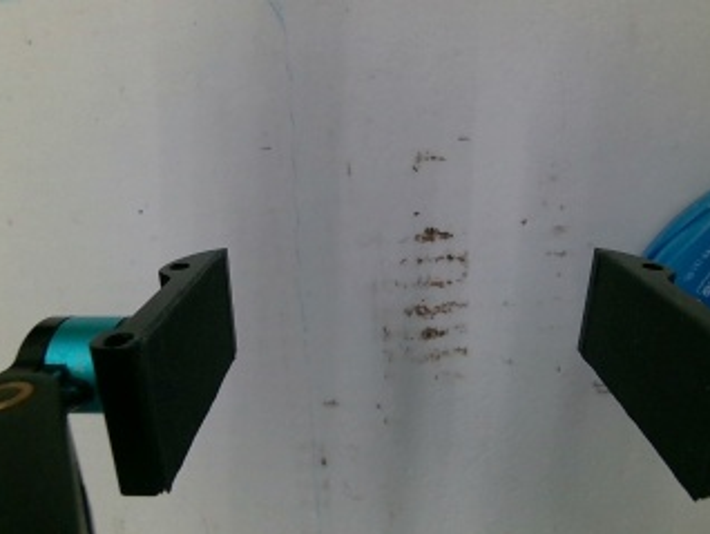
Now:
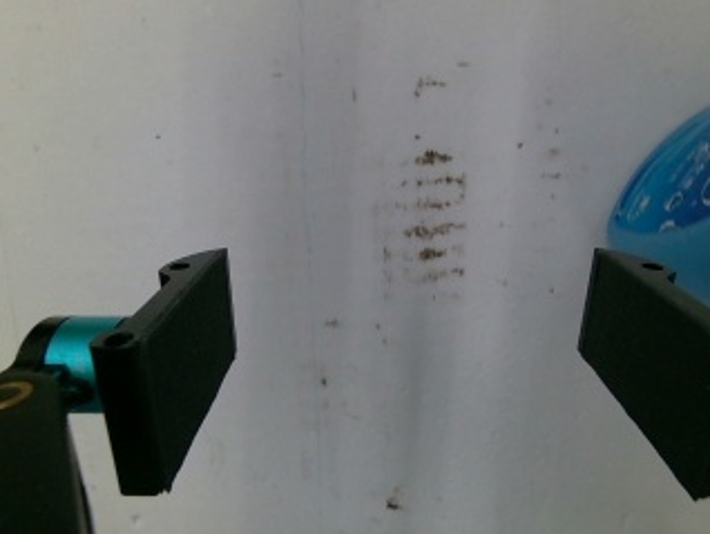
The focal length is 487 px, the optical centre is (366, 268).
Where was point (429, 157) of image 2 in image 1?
[430, 234]
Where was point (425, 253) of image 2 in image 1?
[426, 332]
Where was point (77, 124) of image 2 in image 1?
[53, 197]
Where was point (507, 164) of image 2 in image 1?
[511, 241]
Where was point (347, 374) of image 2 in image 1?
[347, 454]
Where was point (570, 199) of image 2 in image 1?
[577, 277]
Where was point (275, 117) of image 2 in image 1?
[265, 192]
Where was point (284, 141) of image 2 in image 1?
[276, 217]
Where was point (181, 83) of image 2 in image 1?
[164, 156]
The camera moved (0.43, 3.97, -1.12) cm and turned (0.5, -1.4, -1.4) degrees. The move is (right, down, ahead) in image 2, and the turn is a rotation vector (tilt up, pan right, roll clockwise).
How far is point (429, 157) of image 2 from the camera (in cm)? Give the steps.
Match in image 1: (430, 234)
Lens distortion: small
Without the rotation = (430, 234) rotated by (-0.5, 1.4, 1.4) degrees = (443, 240)
Disparity in y = 240 − 157 = 83 px
Pixels from centre = 240 − 268 = -28 px
Depth = (focal length × move down − pixels from centre × move ahead) ÷ disparity = (487 × 3.97 − (-28) × (-1.12)) ÷ 83 = (1933.39 − 31.36) ÷ 83 = 1902.03 ÷ 83 = 22.9 cm
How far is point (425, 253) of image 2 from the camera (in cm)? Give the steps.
Match in image 1: (426, 332)
Lens distortion: small
Without the rotation = (426, 332) rotated by (-0.5, 1.4, 1.4) degrees = (437, 338)
Disparity in y = 338 − 253 = 85 px
Pixels from centre = 338 − 268 = 70 px
Depth = (focal length × move down − pixels from centre × move ahead) ÷ disparity = (487 × 3.97 − 70 × (-1.12)) ÷ 85 = (1933.39 − (-78.4)) ÷ 85 = 2011.79 ÷ 85 = 23.7 cm
